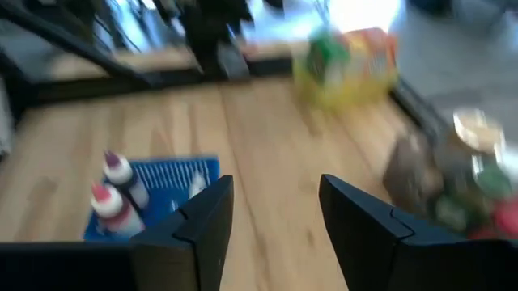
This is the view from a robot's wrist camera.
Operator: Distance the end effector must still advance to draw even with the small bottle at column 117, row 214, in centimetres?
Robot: 14.7 centimetres
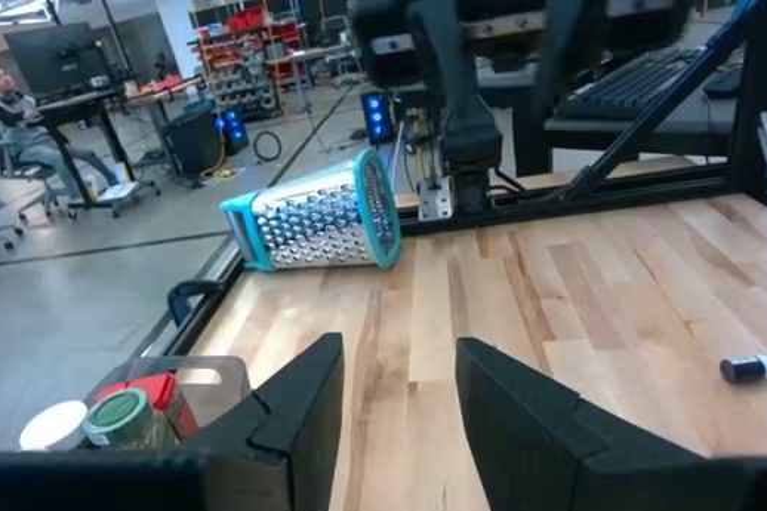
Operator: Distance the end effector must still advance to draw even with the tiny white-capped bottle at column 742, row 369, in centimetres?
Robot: 23.3 centimetres
